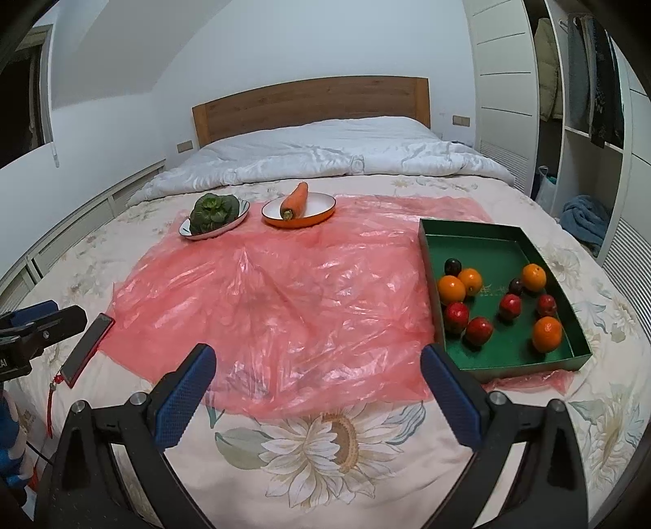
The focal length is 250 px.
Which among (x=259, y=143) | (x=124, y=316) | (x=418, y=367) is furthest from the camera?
(x=259, y=143)

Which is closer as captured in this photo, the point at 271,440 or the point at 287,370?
the point at 271,440

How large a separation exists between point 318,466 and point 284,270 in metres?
0.282

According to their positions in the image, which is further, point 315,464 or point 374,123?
point 374,123

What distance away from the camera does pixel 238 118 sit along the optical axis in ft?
5.244

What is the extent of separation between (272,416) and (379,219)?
408 mm

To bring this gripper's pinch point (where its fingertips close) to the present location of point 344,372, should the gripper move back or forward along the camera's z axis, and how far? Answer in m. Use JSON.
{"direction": "forward", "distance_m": 0.104}

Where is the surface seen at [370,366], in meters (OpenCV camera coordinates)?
(0.052, 0.093, 0.234)

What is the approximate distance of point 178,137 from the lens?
1.723 meters

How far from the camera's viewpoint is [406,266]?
1.165ft

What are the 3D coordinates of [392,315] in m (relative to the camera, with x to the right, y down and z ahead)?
(0.087, 0.050, 0.284)

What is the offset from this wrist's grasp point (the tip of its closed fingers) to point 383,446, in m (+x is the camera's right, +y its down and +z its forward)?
(0.056, 0.113, 0.044)

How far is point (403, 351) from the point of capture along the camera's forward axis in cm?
24.2

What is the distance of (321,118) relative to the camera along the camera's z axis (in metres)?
1.570

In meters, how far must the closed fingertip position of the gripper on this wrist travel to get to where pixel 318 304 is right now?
0.186

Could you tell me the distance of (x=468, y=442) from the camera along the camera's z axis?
2.14 inches

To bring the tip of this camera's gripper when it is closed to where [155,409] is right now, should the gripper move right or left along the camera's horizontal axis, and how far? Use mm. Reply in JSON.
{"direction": "left", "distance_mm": 52}

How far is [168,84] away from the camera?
1.405 metres

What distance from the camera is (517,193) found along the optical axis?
0.601 metres

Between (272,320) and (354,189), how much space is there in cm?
50.1

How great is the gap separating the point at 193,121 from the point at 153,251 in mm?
1794

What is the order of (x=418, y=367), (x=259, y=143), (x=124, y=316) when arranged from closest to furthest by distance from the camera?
(x=418, y=367)
(x=124, y=316)
(x=259, y=143)

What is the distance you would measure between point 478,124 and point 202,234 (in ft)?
7.127

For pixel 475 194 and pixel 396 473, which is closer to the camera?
pixel 396 473

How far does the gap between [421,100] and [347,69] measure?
23.10 inches

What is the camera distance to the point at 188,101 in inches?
60.08

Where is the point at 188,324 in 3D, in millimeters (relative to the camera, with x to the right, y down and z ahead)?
(-181, 73, 313)
